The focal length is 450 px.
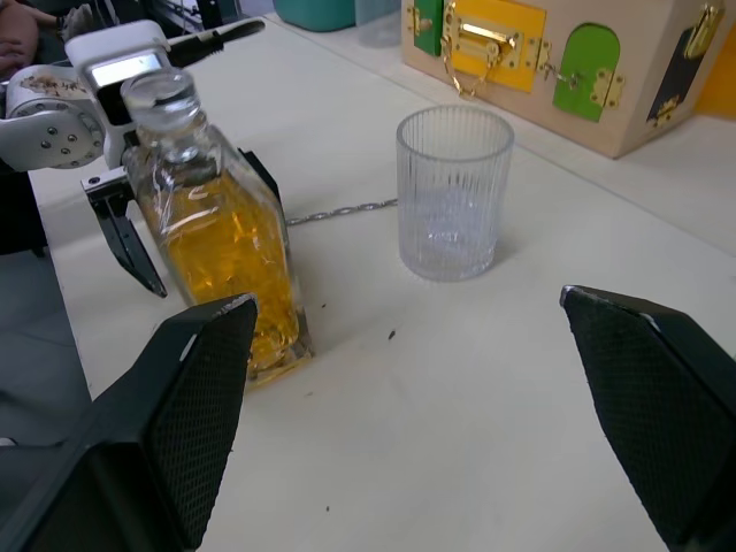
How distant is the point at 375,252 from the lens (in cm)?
33.6

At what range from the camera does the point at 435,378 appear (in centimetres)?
25.6

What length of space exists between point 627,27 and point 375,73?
0.994ft

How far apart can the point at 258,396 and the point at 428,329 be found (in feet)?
0.356

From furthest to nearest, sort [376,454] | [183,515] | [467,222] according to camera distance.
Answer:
[467,222] → [376,454] → [183,515]

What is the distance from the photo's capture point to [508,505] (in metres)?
0.205

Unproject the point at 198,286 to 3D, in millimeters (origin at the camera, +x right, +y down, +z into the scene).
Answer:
(-82, 7, 219)

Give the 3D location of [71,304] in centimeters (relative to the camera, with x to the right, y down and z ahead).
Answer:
(-20.4, 2.2, 30.9)

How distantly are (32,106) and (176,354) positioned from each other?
0.303 m

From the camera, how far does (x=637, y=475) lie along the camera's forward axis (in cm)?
7.7

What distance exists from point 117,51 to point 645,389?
0.294 m

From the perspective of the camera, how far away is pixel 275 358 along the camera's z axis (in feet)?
0.840

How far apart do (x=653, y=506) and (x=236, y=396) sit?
7.6cm

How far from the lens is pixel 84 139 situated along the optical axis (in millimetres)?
297

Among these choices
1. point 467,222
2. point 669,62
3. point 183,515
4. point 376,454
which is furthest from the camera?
point 669,62

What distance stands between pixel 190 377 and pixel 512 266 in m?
0.279

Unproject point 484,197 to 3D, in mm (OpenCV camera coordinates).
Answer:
(70, -45, 267)

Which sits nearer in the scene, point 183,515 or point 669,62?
point 183,515

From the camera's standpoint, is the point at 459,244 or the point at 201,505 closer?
the point at 201,505

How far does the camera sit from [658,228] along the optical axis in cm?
32.9

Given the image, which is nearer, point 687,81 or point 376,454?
point 376,454

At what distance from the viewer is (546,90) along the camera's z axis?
1.346ft

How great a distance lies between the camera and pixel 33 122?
28.0cm
